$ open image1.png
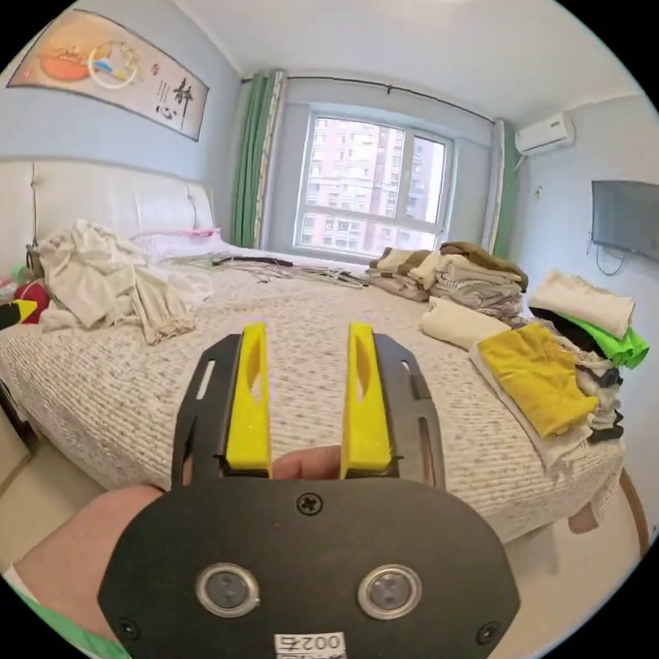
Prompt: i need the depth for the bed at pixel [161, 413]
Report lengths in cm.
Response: 26

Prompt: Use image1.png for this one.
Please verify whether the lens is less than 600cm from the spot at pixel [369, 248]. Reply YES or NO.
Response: YES.

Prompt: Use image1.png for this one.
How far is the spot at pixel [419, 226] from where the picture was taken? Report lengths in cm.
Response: 280

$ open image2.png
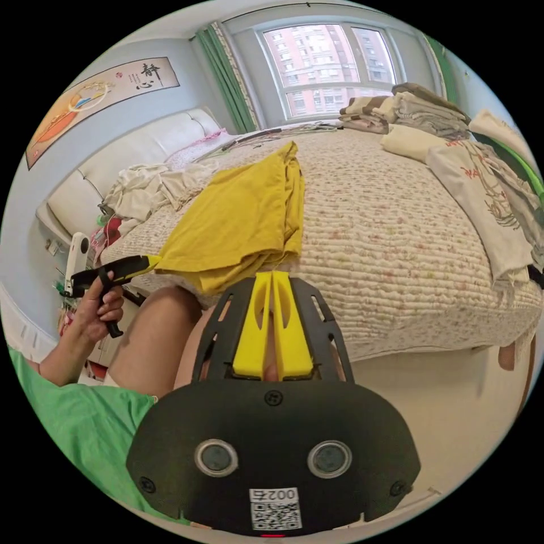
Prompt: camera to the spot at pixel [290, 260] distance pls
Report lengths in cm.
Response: 21

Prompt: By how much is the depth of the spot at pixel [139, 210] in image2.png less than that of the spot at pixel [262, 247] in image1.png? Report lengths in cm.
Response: 208

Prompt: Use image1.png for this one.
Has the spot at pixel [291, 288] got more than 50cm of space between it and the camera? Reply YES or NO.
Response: YES.

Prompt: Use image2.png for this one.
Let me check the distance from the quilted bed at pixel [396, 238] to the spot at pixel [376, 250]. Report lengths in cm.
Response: 4

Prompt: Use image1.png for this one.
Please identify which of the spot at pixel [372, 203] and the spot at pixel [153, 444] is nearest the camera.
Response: spot at pixel [153, 444]

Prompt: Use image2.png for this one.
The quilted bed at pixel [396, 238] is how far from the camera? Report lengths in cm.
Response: 17

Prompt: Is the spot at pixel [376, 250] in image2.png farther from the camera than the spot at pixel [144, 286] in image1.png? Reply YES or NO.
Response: NO.

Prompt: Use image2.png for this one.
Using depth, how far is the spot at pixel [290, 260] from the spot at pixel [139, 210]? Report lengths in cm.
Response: 70

